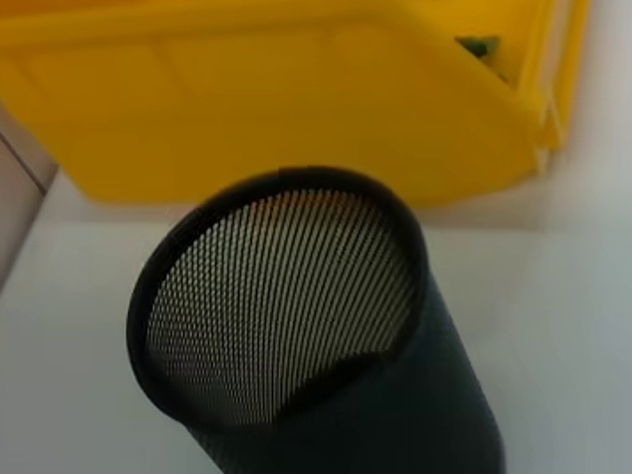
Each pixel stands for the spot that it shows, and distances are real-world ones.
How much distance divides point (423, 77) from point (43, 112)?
0.157 meters

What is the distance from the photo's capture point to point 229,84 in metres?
0.375

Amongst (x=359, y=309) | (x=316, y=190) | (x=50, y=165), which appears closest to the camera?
(x=316, y=190)

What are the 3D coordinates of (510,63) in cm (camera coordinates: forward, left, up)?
(44.4, -7.7, 7.0)

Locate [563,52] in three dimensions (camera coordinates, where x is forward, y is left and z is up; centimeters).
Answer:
(39.5, -8.7, 6.5)

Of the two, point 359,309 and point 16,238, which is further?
point 16,238

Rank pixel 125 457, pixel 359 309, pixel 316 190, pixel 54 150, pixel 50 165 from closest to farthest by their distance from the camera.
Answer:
pixel 316 190 → pixel 359 309 → pixel 125 457 → pixel 54 150 → pixel 50 165

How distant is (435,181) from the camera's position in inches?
15.79

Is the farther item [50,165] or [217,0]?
[50,165]

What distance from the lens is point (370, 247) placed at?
319 mm

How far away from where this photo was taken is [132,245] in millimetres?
456

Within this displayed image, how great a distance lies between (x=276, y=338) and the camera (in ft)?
1.150

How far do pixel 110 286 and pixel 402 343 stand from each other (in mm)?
213

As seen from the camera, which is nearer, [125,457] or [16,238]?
[125,457]

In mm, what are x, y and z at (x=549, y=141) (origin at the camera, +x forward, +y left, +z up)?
(372, -77, 32)

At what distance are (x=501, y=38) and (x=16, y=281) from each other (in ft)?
0.752

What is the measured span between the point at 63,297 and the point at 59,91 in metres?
0.096

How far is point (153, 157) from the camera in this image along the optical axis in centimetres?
42.7

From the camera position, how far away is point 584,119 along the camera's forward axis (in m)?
0.419

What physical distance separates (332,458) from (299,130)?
0.153 meters

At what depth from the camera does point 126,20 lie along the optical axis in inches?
13.91

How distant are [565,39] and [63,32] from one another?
17.8cm

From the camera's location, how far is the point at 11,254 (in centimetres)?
48.2
